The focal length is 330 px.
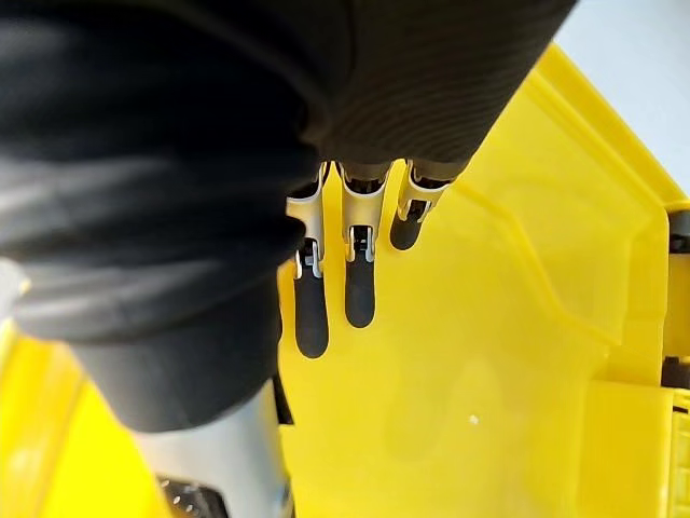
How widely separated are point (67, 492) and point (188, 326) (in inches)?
4.48

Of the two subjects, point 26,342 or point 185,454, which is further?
point 26,342

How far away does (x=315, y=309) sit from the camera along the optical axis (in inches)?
5.29

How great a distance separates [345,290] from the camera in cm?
14.9

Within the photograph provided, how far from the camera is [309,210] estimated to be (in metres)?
0.125

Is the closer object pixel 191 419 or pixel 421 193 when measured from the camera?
pixel 191 419

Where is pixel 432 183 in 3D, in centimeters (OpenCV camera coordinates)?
(3.5, -3.2, 11.8)

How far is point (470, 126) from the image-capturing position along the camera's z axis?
0.232 feet

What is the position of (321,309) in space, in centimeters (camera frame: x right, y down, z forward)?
(-0.6, 1.5, 13.6)

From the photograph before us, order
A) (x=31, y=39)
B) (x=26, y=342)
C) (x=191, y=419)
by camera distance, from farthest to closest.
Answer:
(x=26, y=342), (x=191, y=419), (x=31, y=39)

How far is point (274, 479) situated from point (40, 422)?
0.327 ft

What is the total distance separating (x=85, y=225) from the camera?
43mm

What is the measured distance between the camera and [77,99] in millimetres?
37

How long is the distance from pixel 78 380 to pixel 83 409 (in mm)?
11

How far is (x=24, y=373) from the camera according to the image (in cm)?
11.2

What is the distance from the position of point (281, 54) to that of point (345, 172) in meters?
0.069

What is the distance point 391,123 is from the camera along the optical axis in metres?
0.066

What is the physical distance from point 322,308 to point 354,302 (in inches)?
0.66

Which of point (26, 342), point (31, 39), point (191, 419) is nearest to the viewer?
point (31, 39)

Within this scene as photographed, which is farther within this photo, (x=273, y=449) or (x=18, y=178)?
(x=273, y=449)

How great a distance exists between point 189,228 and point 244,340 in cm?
2.2

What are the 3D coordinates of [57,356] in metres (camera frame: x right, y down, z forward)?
(-0.100, 0.030, 0.118)

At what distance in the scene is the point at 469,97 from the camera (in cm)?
6.1
